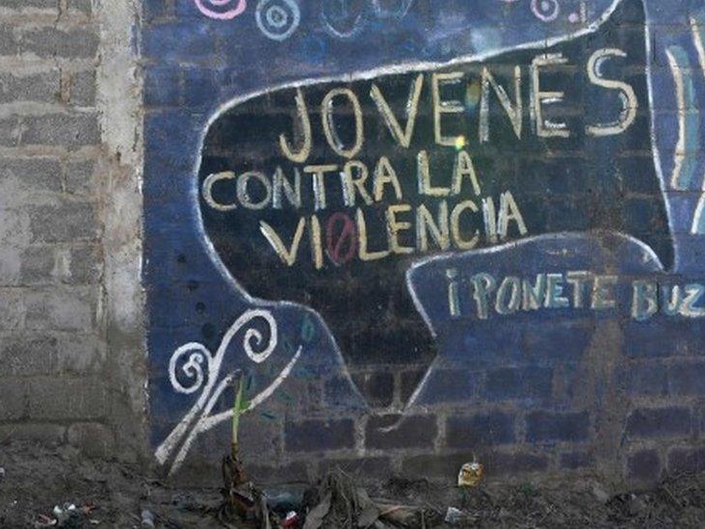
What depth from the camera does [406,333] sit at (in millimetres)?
7276

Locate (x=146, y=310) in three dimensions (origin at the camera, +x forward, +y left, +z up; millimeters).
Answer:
(6957, 929, -209)

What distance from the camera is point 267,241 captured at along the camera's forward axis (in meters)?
7.07

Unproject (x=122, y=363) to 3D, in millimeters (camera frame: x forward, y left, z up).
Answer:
(6950, 1037, -448)

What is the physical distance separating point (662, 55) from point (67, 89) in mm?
2866

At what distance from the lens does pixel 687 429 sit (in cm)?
769

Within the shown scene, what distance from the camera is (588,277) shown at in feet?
24.6

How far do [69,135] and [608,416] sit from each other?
292 cm

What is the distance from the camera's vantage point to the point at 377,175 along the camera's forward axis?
7.19m

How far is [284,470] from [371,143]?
1.58m

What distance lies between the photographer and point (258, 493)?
682 centimetres

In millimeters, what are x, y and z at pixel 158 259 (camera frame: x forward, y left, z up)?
(6955, 876, 22)

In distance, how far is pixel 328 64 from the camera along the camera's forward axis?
23.4ft

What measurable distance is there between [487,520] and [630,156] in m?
1.88

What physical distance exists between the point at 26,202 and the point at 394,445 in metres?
2.05

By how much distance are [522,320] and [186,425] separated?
5.56 feet

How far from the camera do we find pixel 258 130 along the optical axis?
7042mm

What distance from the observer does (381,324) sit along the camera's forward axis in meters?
7.23
